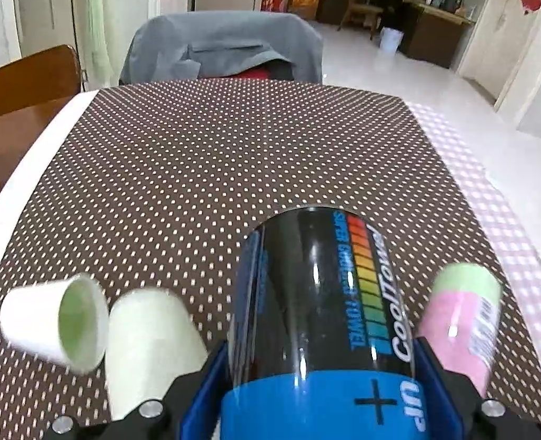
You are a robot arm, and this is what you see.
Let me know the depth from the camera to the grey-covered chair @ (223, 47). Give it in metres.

0.73 m

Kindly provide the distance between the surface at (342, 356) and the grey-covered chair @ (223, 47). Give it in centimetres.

82 cm

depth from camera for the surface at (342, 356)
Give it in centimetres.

8 cm

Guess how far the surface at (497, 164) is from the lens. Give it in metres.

1.87 m

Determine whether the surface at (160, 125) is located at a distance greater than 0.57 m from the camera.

nope

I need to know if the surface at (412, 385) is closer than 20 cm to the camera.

yep

